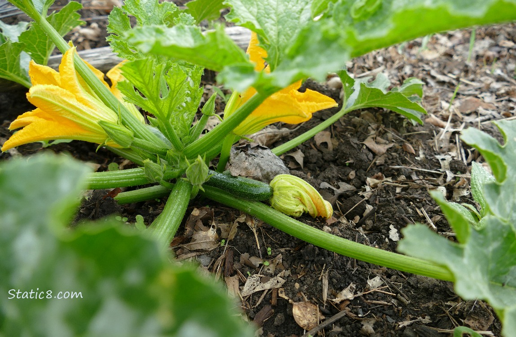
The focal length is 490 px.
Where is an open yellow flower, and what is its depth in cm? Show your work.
Pixel: (278, 100)
Edges: (247, 89), (334, 106)
Size in the image = sqrt((334 - 247)^2 + (106 - 89)^2) = 89 px
Real size: about 10.3 cm
Depth = focal length * real size / size in the image = 490 * 10.3 / 89 = 56.7 cm
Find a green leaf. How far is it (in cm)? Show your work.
Pixel: (189, 45)
Edges: (128, 34), (253, 66)
Size in the image = sqrt((253 - 128)^2 + (66 - 34)^2) = 129 px
Real size: about 11.6 cm
Depth = focal length * real size / size in the image = 490 * 11.6 / 129 = 44.1 cm
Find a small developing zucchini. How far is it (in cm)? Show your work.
Pixel: (240, 186)
Edges: (209, 178), (272, 194)
Size in the image = sqrt((272 - 209)^2 + (194 - 178)^2) = 65 px
Real size: about 8.5 cm
Depth = focal length * real size / size in the image = 490 * 8.5 / 65 = 64.1 cm
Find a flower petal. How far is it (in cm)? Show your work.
Pixel: (48, 130)
Edges: (10, 128), (118, 145)
Size in the image = sqrt((118 - 10)^2 + (145 - 128)^2) = 109 px
Real size: about 13.2 cm
Depth = focal length * real size / size in the image = 490 * 13.2 / 109 = 59.3 cm
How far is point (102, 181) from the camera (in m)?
0.62
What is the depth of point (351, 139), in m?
0.83
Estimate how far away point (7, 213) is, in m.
0.35
